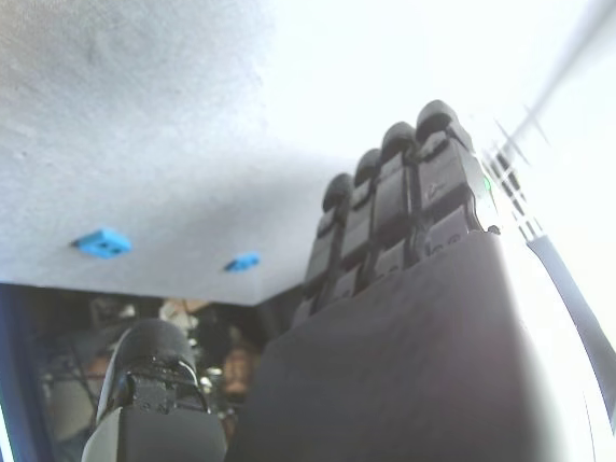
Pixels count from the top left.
[request] Distance between point <156, 212> and point <530, 10> please
Report lengths in centimetres.
[reply] About 36.7 centimeters
[request] Report the depth difference of point <145, 288> with respect to point <150, 70>. Report lengths in centimetres.
[reply] About 30.4 centimeters
[request] What is the depth value of point <47, 367> in centimetres?
[reply] About 56.1 centimeters
[request] Which is farther from the spot the photo was taken from, point <602, 89> or point <156, 212>?
[reply] Point <602, 89>
[request] What's the range from the camera to point <530, 10> in centimetres?
[reply] About 29.2 centimeters
[request] So how far away from us is point <389, 49> in this picture in centimetres?
[reply] About 25.6 centimeters
[request] How far apart are point <602, 89> and point <389, 49> in real space, point to point in centimetres?
[reply] About 36.4 centimeters
